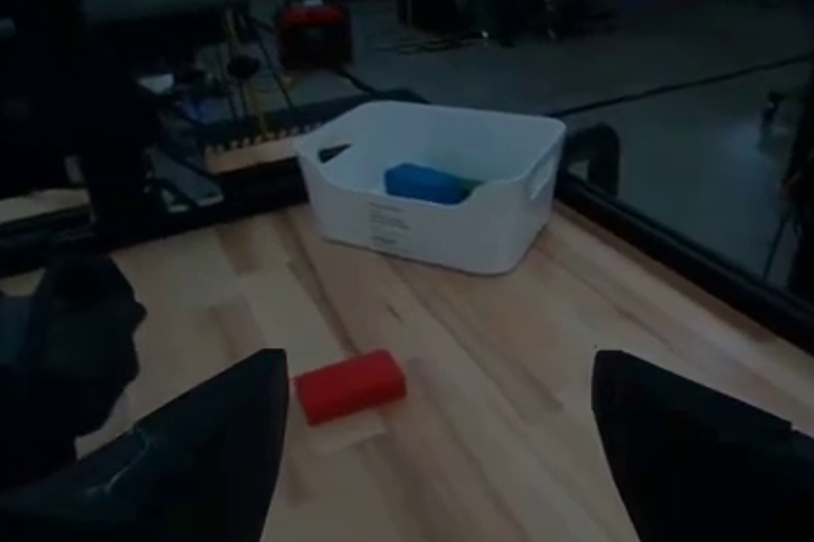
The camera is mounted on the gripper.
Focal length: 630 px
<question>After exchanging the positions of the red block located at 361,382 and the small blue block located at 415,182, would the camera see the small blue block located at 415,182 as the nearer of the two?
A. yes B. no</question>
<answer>A</answer>
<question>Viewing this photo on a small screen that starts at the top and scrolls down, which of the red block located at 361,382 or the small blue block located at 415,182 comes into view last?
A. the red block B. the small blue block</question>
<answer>A</answer>
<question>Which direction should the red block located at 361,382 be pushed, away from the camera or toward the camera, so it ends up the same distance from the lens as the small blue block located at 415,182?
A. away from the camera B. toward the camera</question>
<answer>A</answer>
